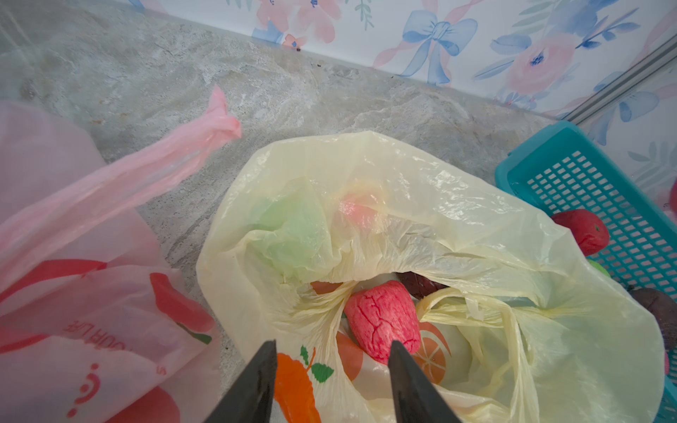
Tell me if the tool tip is pointed at the yellow bag near (x=349, y=207) with no more than 3 cm of miss. Answer: yes
How far away along the pointing direction is the yellow bag near (x=349, y=207) from the gripper fingertips in cm? Answer: 14 cm
